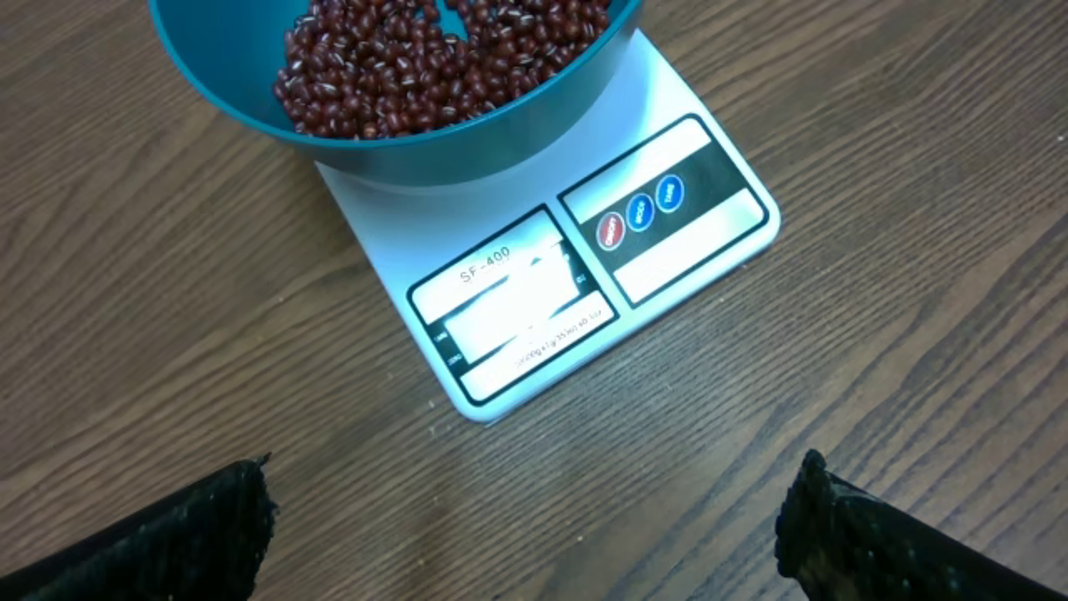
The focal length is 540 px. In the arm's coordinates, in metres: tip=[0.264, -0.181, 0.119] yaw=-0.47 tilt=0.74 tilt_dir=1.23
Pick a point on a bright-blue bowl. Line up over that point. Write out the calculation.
Bright-blue bowl: at (221, 34)
Where the gripper would land: (569, 474)
Error right in the picture: about -0.117 m
Error up in the picture: about 0.148 m
Picture right, in the arm's axes = (cos(yaw), sin(yaw)) = (cos(-0.47), sin(-0.47)) = (0.892, -0.453)
Picture up, in the arm's axes = (-sin(yaw), cos(yaw)) = (0.453, 0.892)
Move = error right * picture right + error up * picture up = -0.117 * (0.892, -0.453) + 0.148 * (0.453, 0.892) = (-0.037, 0.185) m
Goal = tip + move = (0.264, -0.181) + (-0.037, 0.185) = (0.227, 0.004) m
Distance to move = sqrt((-0.037)^2 + 0.185^2) = 0.189 m
Already lined up (within 0.02 m)? 0.189 >= 0.02, so no
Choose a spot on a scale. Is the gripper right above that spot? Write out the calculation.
Scale: at (539, 257)
Where the gripper would land: (569, 474)
Error right in the picture: about -0.009 m
Error up in the picture: about 0.083 m
Picture right, in the arm's axes = (cos(yaw), sin(yaw)) = (cos(-0.47), sin(-0.47)) = (0.892, -0.453)
Picture up, in the arm's axes = (-sin(yaw), cos(yaw)) = (0.453, 0.892)
Move = error right * picture right + error up * picture up = -0.009 * (0.892, -0.453) + 0.083 * (0.453, 0.892) = (0.030, 0.078) m
Goal = tip + move = (0.264, -0.181) + (0.030, 0.078) = (0.294, -0.103) m
Distance to move = sqrt(0.030^2 + 0.078^2) = 0.084 m
Lined up (within 0.02 m)? 0.084 >= 0.02, so no
